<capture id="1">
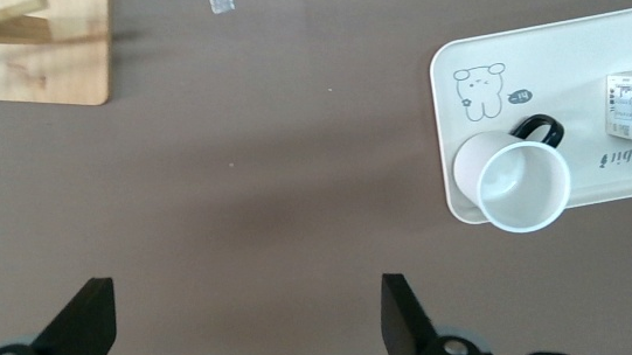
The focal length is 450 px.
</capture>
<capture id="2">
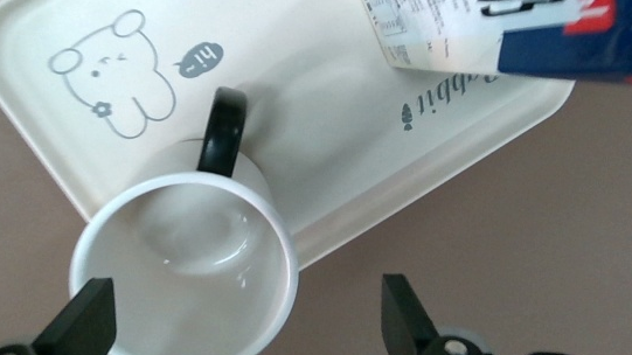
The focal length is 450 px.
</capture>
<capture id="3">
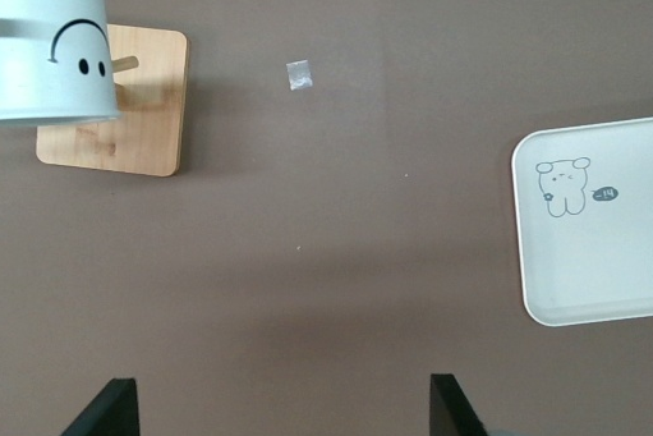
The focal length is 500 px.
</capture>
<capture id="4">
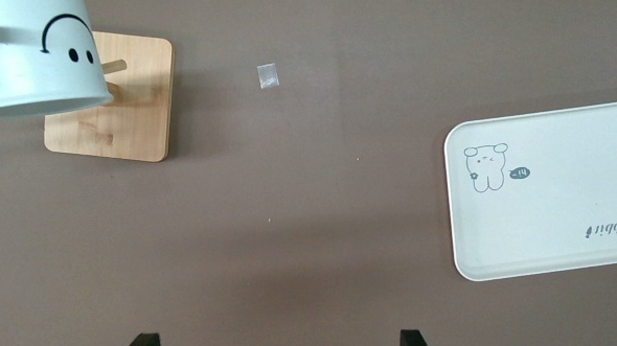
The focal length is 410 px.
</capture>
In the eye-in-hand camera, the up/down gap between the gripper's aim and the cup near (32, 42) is 0.146 m up.
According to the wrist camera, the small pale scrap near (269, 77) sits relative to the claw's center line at 0.174 m up.
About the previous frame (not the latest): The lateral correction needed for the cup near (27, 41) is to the left.
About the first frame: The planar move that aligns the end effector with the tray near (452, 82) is 0.211 m to the right and 0.068 m up.
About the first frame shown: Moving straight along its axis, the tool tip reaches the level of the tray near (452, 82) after 0.368 m.
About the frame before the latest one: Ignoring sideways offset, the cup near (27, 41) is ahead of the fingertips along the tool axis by 0.115 m.
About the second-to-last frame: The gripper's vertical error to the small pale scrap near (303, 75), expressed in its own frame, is 0.165 m up.
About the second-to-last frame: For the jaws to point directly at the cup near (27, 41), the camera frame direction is up.
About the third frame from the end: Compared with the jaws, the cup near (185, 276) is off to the left.
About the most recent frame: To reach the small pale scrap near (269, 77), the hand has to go left.
